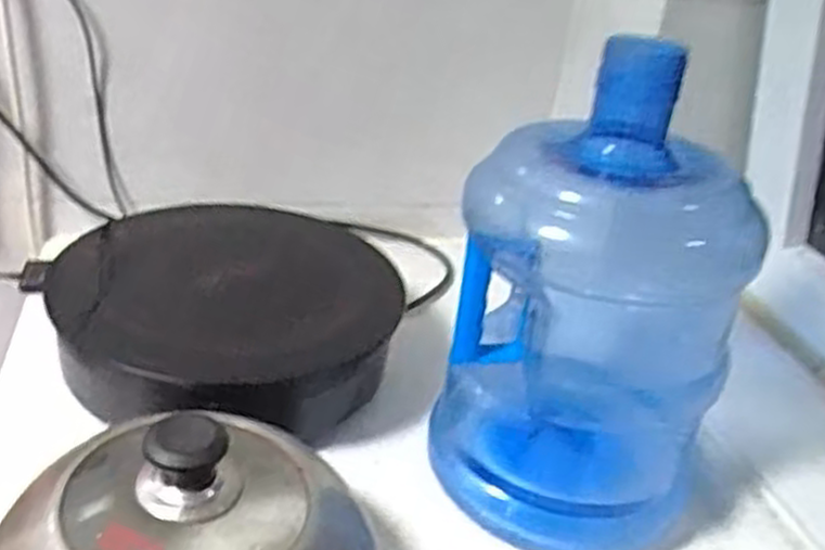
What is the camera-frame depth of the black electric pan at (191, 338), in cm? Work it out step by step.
Opposite edges: (21, 284), (399, 325)
Real span across the view: about 35.9 cm
Span in pixels = sqrt((399 - 21)^2 + (325 - 284)^2) = 380 px
Focal length: about 860 px
Depth = focal length * real span / span in pixels = 860 * 35.9 / 380 = 81.2 cm
